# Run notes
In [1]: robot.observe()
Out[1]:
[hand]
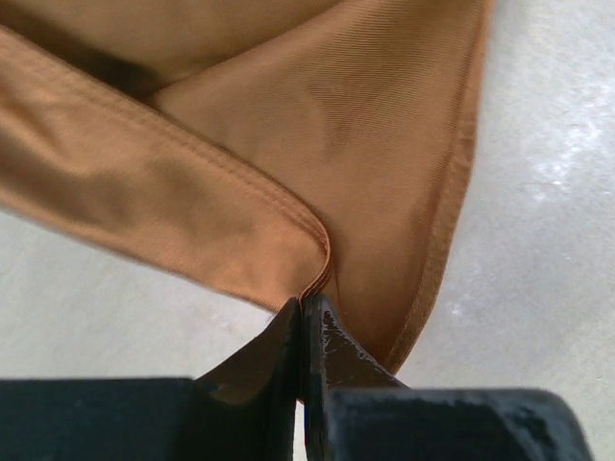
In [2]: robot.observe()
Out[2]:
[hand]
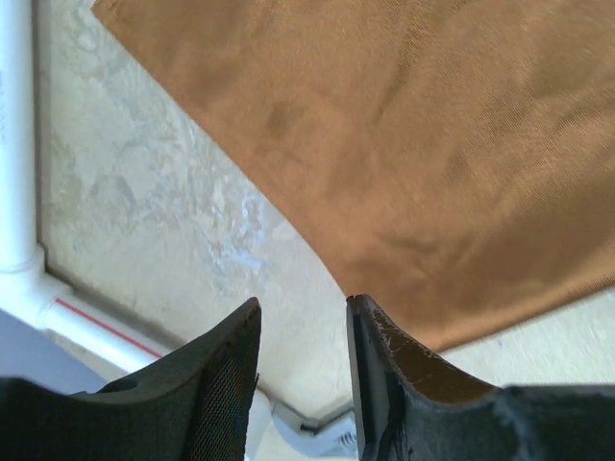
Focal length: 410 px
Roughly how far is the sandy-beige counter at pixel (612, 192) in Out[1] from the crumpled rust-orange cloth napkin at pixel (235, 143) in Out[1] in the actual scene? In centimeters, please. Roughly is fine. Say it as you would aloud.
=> thirteen centimetres
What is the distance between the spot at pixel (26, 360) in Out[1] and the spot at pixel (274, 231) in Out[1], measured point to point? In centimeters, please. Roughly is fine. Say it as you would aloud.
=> fifteen centimetres
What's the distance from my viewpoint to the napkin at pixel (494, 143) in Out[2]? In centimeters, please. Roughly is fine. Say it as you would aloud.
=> sixteen centimetres
